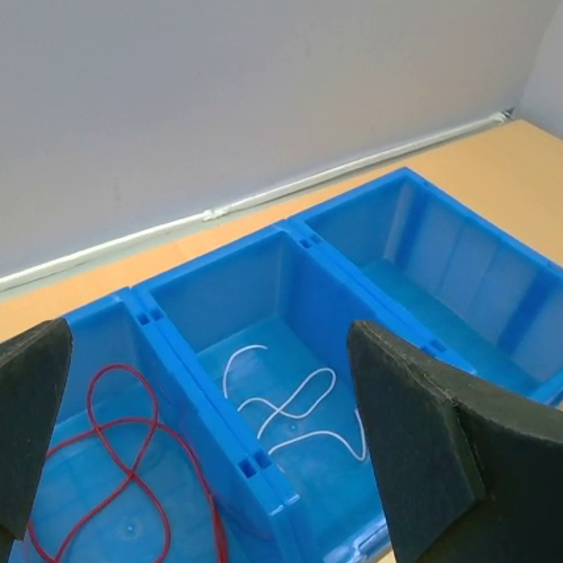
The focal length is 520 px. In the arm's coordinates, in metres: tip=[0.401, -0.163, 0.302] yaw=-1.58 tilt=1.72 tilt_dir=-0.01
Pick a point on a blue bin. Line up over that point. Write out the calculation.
Blue bin: pixel (500, 305)
Spot straight below the gripper: below the image
Offset right in the image ≈ 0.248 m
Offset up in the image ≈ 0.223 m
Image right, in the arm's axes = (cos(yaw), sin(yaw)) = (cos(-1.58), sin(-1.58)) = (-0.009, -1.000)
Image up, in the arm's axes = (-sin(yaw), cos(yaw)) = (1.000, -0.009)
Move = offset right × image right + offset up × image up = 0.248 × (-0.009, -1.000) + 0.223 × (1.000, -0.009) = (0.221, -0.250) m
Target = tip + move = (0.401, -0.163) + (0.221, -0.250) = (0.622, -0.413) m
Distance to move = √(0.221² + (-0.250)²) = 0.334 m
Lined up to begin with (within 0.02 m)? 0.334 ≥ 0.02, so no
